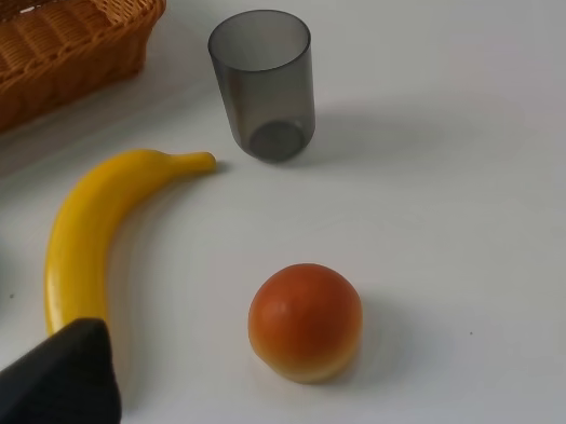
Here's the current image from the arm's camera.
If a laser pointer held at the yellow banana near (91,219) put its dot on the grey translucent cup near (261,85), in which direction across the image was it shining, right or left?
(A) right
(B) left
-> (A)
Which direction, left or right, must x grow across the image so that the yellow banana near (91,219) gets a smaller x than the grey translucent cup near (261,85)?
(A) left
(B) right
-> (B)
Reading the image from its top edge downward, does the orange-red peach-like fruit near (305,322) come before the grey translucent cup near (261,85)?
(A) yes
(B) no
-> (B)
If each object's y is its pixel distance from the top edge of the image, which is farther from zero, the grey translucent cup near (261,85) or the orange-red peach-like fruit near (305,322)?
(A) the grey translucent cup
(B) the orange-red peach-like fruit
-> (B)
